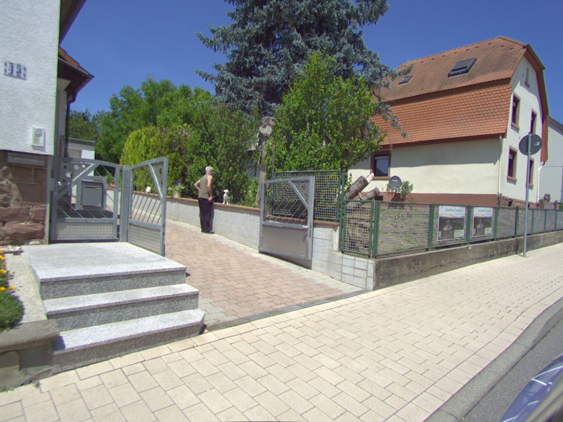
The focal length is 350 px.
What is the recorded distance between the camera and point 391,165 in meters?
22.2

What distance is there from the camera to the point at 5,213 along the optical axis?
4165 millimetres

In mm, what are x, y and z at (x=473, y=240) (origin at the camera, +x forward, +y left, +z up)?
(8503, -4494, -668)

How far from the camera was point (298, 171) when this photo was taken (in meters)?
6.79

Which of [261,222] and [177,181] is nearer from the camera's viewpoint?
[261,222]

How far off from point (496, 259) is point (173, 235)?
8.09 m

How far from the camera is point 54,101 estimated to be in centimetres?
445

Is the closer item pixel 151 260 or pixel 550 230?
pixel 151 260

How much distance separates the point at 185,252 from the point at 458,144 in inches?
700

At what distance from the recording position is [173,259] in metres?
5.81

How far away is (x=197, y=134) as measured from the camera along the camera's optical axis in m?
10.1

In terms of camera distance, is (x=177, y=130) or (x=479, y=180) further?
(x=479, y=180)

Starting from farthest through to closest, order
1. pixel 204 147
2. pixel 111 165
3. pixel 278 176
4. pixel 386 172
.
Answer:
1. pixel 386 172
2. pixel 204 147
3. pixel 278 176
4. pixel 111 165

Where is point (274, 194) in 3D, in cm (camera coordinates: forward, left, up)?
(721, 16, 33)

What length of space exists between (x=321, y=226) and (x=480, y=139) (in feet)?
53.0

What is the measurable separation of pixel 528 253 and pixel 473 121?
34.6ft

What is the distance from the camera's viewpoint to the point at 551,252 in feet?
37.8

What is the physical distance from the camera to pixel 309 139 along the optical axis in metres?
7.02

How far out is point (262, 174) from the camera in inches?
329

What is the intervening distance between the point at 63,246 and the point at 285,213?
3.92 m

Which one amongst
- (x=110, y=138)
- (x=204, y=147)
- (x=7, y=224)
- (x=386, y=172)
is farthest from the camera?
(x=110, y=138)

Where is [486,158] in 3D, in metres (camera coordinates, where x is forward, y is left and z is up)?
(18.54, -10.46, 2.58)

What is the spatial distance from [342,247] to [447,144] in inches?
653
